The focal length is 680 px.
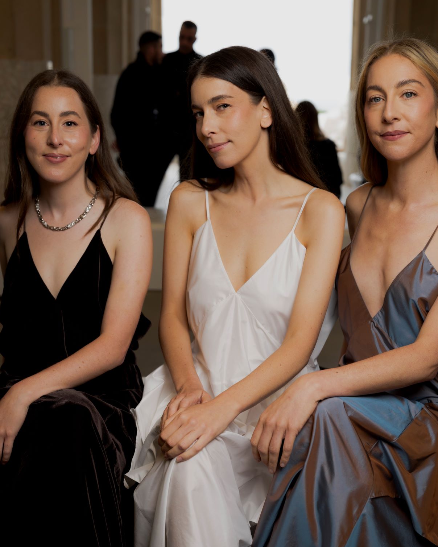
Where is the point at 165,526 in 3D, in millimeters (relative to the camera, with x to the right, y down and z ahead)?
(-124, 586, 1569)

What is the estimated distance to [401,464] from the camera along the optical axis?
1585 mm

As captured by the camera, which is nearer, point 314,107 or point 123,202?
point 123,202

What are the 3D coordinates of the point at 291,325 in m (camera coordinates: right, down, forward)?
(0.20, 0.14, 1.89)

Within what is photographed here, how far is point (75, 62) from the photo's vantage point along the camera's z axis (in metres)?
8.07

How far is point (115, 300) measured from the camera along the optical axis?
1962mm

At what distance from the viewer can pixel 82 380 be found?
74.3 inches

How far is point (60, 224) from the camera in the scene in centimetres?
210

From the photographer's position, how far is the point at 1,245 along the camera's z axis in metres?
2.18

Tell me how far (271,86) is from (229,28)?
1783cm

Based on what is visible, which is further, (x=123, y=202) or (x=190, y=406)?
(x=123, y=202)

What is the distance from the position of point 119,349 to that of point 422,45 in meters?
1.18

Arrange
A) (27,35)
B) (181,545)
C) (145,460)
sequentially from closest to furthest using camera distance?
(181,545), (145,460), (27,35)

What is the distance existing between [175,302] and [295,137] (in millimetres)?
616

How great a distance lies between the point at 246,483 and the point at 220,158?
35.8 inches

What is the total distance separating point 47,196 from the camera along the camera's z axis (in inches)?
83.9

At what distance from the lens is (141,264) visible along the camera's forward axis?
2015 mm

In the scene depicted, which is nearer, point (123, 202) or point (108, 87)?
point (123, 202)

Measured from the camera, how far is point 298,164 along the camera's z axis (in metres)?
2.09

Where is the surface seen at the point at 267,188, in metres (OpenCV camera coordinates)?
(0.15, -0.26, 2.08)

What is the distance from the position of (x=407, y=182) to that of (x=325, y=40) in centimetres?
1793

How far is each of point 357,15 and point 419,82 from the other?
50.2 feet

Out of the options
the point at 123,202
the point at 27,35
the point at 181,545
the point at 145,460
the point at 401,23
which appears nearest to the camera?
the point at 181,545
